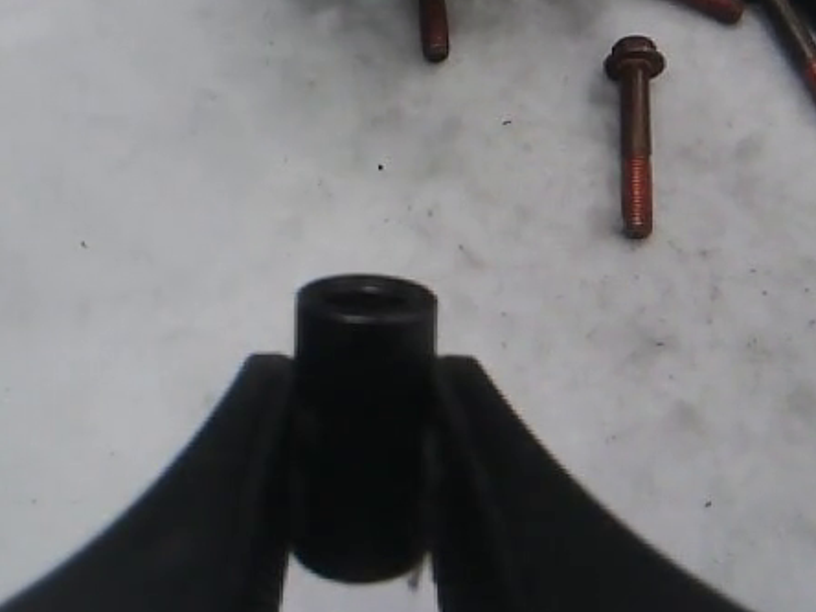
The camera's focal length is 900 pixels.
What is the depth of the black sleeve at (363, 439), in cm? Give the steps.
True size ≈ 3.6 cm
Opposite edges: (361, 583), (366, 274)
Size in the image = √((366 − 361)² + (583 − 274)²) = 309 px
Depth = focal length × true size / size in the image = 900 × 3.6 / 309 = 10.5 cm
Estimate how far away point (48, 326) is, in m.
0.255
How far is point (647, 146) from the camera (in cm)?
30.8
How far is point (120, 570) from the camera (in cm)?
7.0
